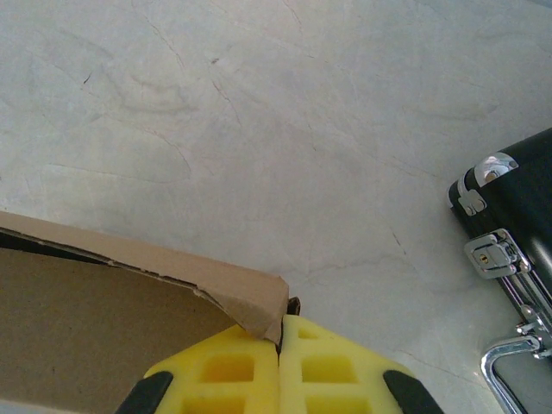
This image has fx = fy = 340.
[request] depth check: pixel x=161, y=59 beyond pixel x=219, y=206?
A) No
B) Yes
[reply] B)
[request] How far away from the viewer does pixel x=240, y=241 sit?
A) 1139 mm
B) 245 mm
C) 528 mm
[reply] B)
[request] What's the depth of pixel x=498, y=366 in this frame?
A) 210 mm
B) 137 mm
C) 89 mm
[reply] A)
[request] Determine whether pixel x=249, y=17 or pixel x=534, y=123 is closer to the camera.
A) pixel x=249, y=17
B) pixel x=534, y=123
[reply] B)
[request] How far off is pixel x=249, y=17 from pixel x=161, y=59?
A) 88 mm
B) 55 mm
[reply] A)
